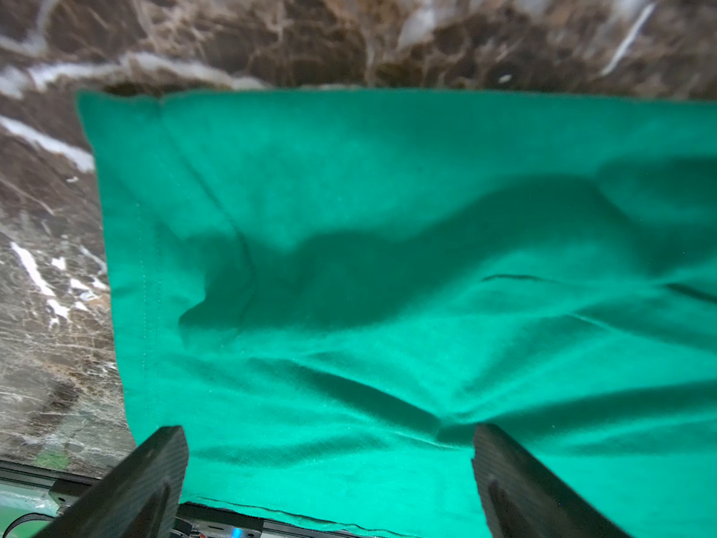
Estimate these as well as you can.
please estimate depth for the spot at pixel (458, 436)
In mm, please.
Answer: around 169 mm
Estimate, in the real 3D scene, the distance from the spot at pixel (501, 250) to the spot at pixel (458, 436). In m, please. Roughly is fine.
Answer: around 0.12 m
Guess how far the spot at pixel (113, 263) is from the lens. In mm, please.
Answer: around 104 mm
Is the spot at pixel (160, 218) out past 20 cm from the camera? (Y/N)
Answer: N
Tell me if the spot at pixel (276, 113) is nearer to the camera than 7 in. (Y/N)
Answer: Y
